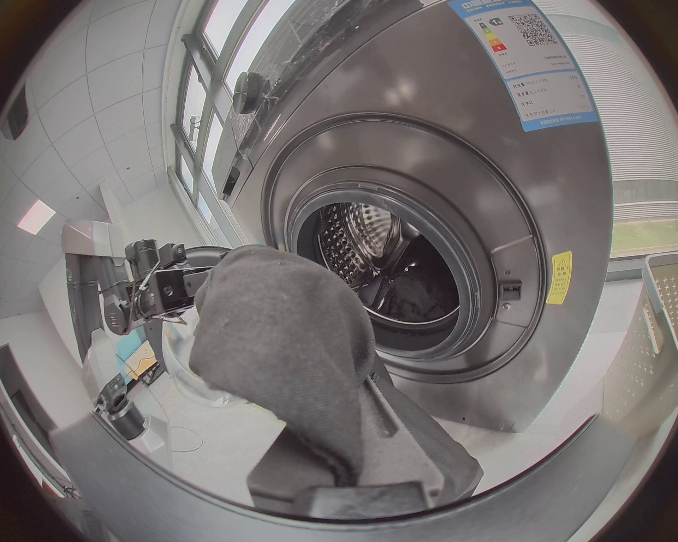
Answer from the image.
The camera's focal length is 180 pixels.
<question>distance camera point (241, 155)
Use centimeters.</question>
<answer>24.5cm</answer>
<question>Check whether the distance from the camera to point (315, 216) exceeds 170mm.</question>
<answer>Yes</answer>
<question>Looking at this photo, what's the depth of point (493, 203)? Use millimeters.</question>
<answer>114mm</answer>
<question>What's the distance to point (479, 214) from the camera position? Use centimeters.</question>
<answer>12.8cm</answer>
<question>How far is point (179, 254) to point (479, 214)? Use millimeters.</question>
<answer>354mm</answer>
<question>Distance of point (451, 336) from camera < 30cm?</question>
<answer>Yes</answer>
